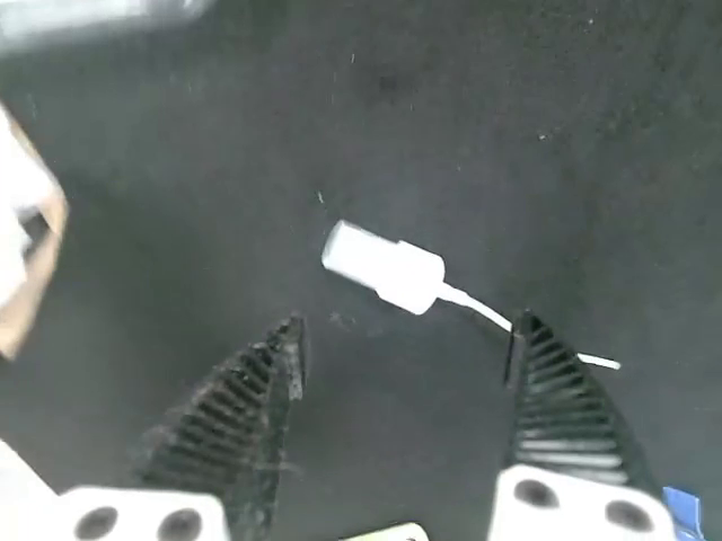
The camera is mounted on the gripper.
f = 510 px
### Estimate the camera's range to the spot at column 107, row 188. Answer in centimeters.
~17.3 cm

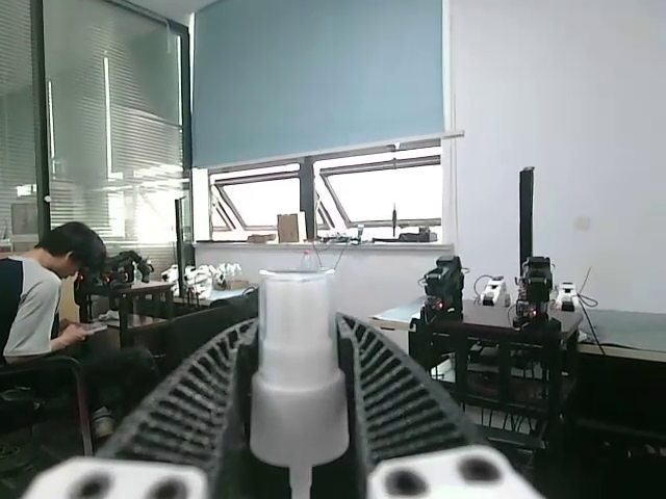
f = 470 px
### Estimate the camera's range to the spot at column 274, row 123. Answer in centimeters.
~265.5 cm

